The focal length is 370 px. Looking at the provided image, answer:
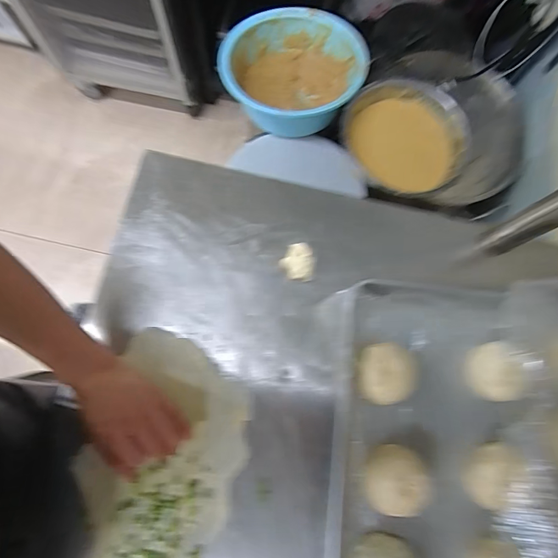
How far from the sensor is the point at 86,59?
131.8 cm

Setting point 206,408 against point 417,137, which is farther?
point 417,137

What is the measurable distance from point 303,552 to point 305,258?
34.7cm

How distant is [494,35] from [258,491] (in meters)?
1.35

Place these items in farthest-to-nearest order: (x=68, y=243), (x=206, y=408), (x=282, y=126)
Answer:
(x=68, y=243) → (x=282, y=126) → (x=206, y=408)

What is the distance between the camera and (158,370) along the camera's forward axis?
0.46 meters

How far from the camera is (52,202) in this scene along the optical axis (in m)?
1.45

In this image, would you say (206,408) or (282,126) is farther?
(282,126)

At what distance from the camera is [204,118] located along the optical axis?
1.52 m

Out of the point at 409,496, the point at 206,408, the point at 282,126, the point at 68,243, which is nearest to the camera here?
the point at 409,496

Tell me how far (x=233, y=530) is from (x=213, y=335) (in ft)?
0.74

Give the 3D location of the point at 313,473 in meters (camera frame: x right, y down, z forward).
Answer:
(0.040, 0.228, 0.431)

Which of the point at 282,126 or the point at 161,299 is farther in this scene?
the point at 282,126

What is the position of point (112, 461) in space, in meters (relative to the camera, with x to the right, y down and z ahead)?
(-0.170, 0.185, 0.373)

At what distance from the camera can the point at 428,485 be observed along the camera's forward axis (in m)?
0.40

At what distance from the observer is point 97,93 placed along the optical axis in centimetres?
151.3

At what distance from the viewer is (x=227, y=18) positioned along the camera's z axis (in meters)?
1.26

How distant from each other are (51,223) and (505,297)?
5.007 feet

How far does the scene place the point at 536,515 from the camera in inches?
14.78

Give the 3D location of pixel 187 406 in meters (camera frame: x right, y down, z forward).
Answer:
(-0.113, 0.156, 0.451)

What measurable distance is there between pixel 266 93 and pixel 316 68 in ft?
0.52

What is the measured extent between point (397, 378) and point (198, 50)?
138.8 cm

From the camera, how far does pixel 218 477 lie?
1.425 ft
